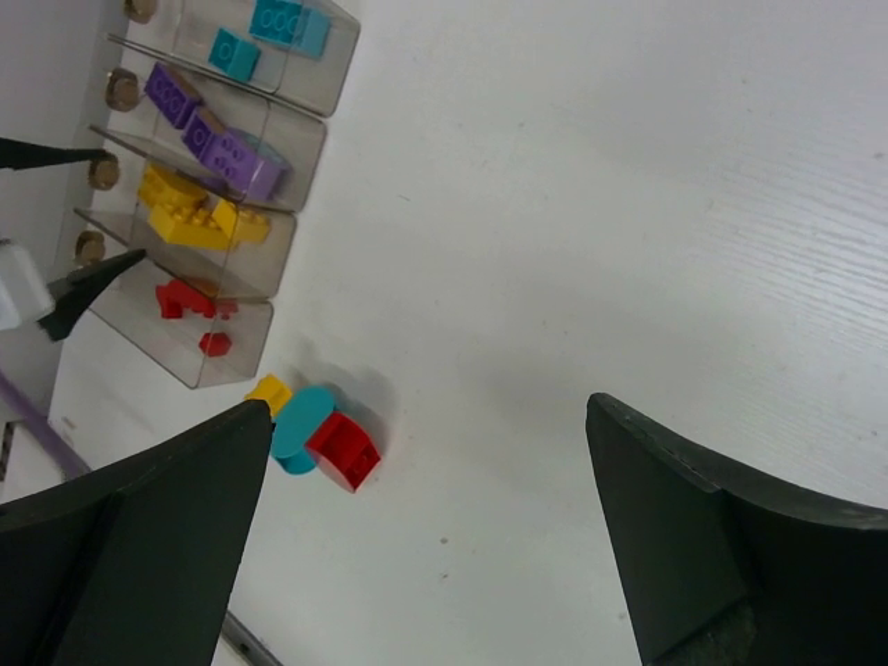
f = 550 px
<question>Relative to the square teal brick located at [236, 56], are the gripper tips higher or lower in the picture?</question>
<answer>In the picture, the gripper tips appear lower than the square teal brick located at [236, 56].</answer>
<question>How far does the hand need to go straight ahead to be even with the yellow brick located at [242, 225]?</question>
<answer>24.7 cm along the approach axis.</answer>
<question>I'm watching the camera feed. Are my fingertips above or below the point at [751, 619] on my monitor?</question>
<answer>The fingertips appear above the point at [751, 619] in the frame.</answer>
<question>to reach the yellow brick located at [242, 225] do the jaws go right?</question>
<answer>no</answer>
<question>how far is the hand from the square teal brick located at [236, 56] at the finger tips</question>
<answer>Approximately 42.8 cm.</answer>
